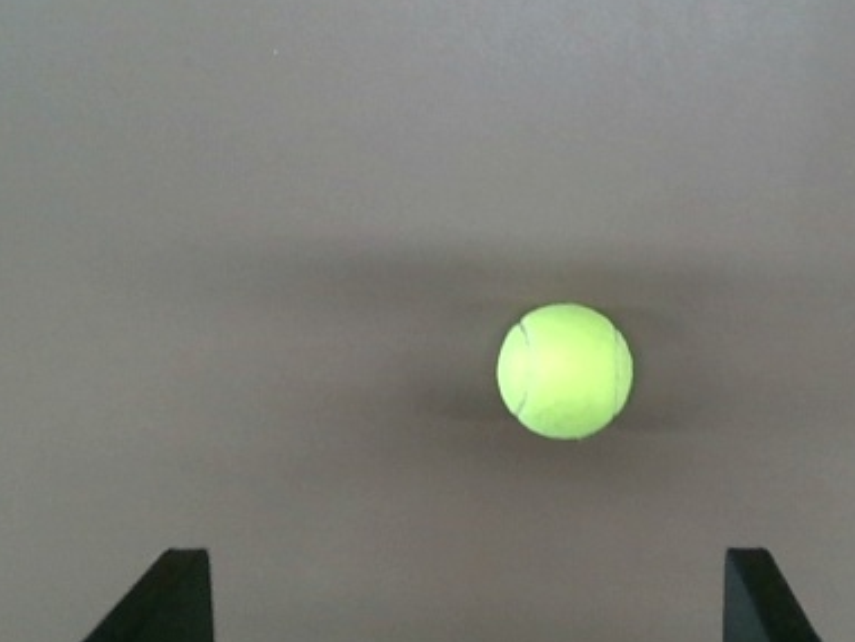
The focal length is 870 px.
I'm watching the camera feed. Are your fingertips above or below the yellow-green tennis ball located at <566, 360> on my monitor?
The fingertips appear below the yellow-green tennis ball located at <566, 360> in the photo.

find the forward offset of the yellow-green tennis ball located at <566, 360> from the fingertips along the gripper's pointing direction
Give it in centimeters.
The yellow-green tennis ball located at <566, 360> is 24.6 centimeters ahead.

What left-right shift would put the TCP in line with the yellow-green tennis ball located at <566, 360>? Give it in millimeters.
Around 29 millimeters right.

